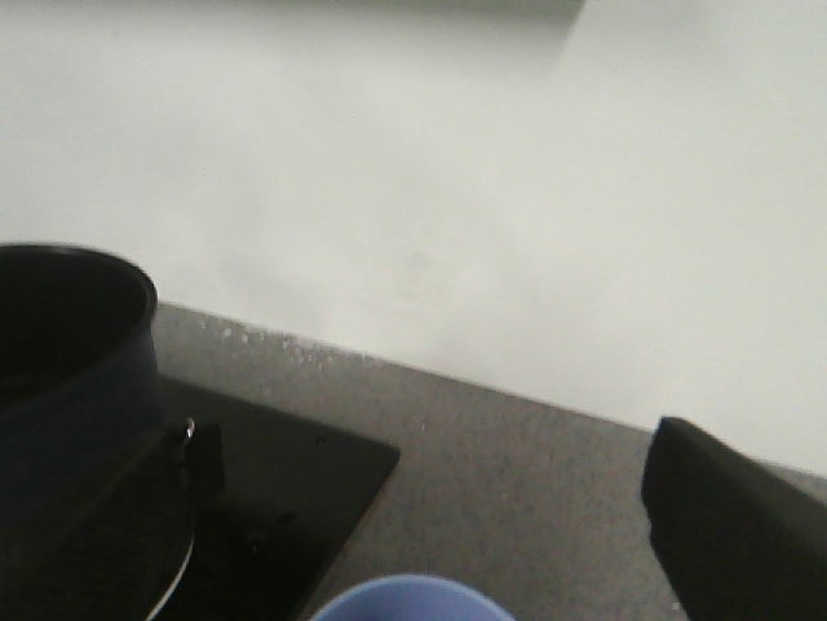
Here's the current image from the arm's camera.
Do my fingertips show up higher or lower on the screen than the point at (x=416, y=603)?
Higher

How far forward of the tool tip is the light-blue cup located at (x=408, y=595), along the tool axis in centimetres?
About 7.1 centimetres

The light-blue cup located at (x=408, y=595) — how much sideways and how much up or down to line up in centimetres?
Left 0.3 centimetres and down 10.3 centimetres

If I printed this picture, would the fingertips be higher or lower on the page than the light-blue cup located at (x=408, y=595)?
Higher

